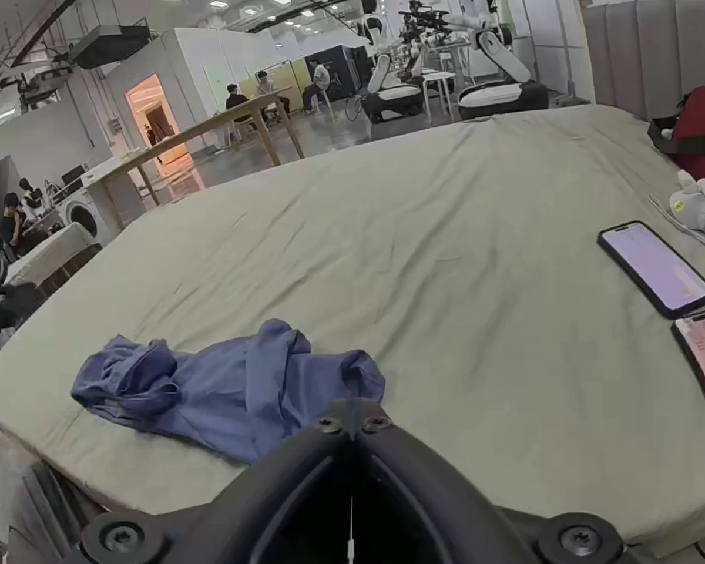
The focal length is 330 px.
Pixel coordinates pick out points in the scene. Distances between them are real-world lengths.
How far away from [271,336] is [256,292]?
0.179 m

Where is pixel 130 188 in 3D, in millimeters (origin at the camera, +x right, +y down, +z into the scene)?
(-2066, -835, 2574)

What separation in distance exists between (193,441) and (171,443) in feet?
0.103

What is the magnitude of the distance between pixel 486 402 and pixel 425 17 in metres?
2.448

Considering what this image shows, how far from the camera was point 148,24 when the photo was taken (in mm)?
5204

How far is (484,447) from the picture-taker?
220mm

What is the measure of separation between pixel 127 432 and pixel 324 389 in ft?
0.867

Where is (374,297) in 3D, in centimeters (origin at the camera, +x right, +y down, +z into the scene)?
(2.7, 1.9, 40.1)

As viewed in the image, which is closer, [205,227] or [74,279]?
[205,227]

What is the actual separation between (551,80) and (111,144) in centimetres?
850.3

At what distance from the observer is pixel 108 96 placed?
5.695m

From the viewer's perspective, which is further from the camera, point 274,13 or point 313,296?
point 274,13

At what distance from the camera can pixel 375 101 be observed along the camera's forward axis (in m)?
3.417

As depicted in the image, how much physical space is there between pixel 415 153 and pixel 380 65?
3.216 metres

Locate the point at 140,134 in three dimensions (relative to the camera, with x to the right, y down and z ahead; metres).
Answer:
(-4.979, -3.365, 6.266)

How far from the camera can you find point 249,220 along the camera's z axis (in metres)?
0.769

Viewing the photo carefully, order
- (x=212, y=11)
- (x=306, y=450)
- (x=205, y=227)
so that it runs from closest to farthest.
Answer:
(x=306, y=450) < (x=205, y=227) < (x=212, y=11)

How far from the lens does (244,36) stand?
266.69 inches

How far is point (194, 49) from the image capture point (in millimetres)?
5578

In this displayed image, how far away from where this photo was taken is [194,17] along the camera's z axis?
6.050m

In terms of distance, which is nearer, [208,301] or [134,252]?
[208,301]

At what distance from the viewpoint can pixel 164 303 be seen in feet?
1.819

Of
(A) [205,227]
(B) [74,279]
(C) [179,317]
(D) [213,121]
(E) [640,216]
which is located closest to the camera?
(E) [640,216]
